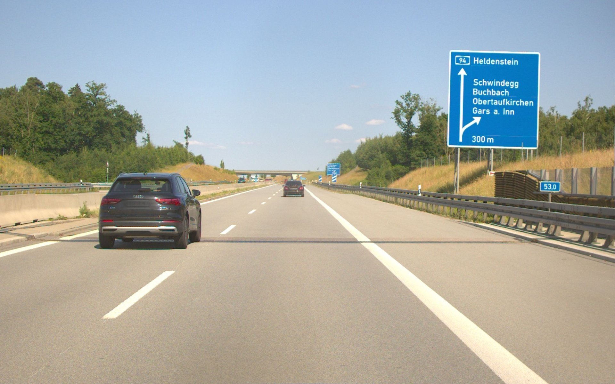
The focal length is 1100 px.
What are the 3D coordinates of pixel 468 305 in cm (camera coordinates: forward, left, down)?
(1318, -196, 140)

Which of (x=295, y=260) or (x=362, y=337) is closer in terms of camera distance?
(x=362, y=337)

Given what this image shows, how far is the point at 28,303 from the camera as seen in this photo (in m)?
12.9

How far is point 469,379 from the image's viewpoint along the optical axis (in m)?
8.29

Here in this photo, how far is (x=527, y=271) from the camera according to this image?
18.0 metres

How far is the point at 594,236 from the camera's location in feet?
81.4

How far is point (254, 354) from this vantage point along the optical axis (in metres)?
9.63

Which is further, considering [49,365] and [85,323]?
[85,323]

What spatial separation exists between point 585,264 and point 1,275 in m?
9.89

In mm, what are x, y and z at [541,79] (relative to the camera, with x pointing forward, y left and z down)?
(64052, -13767, -6313)

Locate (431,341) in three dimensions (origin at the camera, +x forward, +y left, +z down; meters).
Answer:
(10.33, -1.19, 1.44)

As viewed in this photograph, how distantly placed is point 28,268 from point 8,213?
1069 centimetres

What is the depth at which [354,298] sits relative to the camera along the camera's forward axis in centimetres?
1389

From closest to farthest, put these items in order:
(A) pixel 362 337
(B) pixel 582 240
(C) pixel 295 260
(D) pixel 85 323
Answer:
1. (A) pixel 362 337
2. (D) pixel 85 323
3. (C) pixel 295 260
4. (B) pixel 582 240

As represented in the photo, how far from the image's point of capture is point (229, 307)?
12.8 metres

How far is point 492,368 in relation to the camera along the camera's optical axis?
347 inches

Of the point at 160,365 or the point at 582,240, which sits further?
the point at 582,240

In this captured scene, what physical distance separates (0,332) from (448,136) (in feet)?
181

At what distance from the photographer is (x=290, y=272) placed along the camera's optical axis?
17556 mm

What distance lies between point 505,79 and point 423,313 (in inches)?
2103

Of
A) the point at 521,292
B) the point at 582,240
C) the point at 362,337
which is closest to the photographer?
the point at 362,337

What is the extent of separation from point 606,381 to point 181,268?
10793 millimetres

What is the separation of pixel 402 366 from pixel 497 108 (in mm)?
56540
